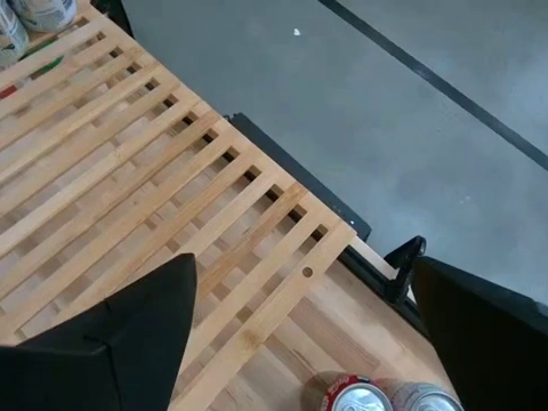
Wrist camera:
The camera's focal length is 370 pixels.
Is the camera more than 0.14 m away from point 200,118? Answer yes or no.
Yes
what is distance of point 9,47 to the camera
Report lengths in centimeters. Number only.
33.6
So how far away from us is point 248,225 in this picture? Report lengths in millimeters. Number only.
324
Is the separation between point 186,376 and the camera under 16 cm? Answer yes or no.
No
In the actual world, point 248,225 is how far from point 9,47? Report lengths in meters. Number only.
0.271
